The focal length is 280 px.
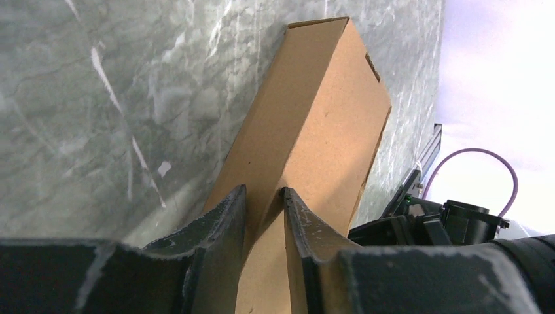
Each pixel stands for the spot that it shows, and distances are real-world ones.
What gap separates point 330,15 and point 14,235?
9.79 inches

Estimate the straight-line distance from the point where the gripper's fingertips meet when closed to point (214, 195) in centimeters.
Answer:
4.0

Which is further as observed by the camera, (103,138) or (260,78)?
(260,78)

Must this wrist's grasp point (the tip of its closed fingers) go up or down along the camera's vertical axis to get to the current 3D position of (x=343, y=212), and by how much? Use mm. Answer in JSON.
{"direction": "down", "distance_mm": 21}

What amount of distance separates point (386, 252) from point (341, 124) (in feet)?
0.498

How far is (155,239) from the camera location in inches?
6.01

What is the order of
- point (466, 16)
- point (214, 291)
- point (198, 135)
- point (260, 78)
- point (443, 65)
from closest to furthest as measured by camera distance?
point (214, 291), point (198, 135), point (260, 78), point (466, 16), point (443, 65)

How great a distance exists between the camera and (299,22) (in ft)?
0.629

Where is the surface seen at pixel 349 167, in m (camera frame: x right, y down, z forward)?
(0.051, 0.006, 0.198)

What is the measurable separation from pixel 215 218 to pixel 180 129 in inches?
2.83

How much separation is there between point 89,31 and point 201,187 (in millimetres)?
94

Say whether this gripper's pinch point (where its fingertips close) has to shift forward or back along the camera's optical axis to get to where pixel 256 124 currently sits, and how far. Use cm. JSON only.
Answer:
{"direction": "forward", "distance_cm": 2.5}

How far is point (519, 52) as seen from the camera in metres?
0.520

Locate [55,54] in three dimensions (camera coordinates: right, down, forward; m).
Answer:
(-0.084, -0.040, 0.106)

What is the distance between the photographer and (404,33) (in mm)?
376

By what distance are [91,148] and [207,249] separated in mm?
86

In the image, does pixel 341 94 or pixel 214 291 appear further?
pixel 341 94

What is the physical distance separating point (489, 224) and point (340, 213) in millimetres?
325

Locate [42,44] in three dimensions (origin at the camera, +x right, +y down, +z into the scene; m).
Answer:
(-0.086, -0.042, 0.102)

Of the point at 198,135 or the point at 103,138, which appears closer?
the point at 103,138

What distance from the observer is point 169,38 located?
138 mm

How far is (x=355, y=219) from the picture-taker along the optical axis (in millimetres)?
367

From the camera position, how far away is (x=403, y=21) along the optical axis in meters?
0.368

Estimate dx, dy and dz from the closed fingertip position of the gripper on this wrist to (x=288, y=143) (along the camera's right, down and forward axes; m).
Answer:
(0.012, -0.026, 0.002)

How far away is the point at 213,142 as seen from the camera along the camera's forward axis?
0.170 m

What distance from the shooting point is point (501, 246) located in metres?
0.175

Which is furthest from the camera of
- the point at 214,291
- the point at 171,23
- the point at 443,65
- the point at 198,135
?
the point at 443,65
